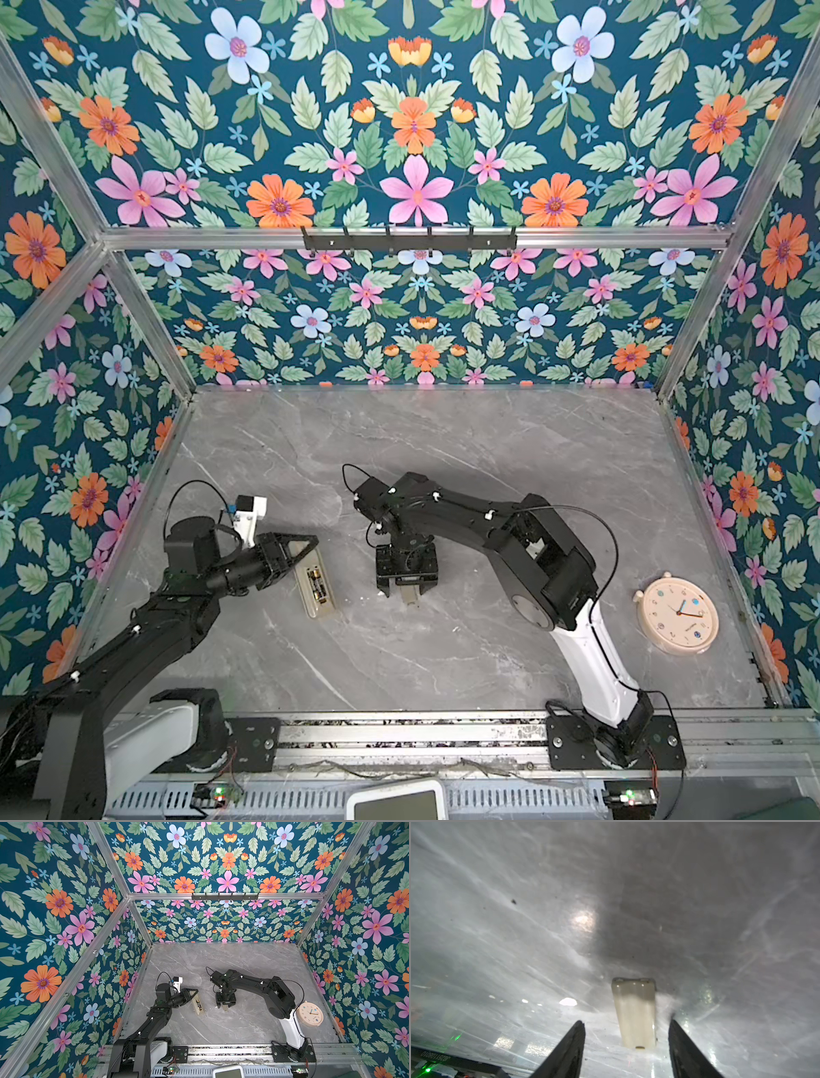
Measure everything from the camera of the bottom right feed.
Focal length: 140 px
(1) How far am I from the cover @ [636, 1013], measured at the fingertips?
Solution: It's 0.016 metres.
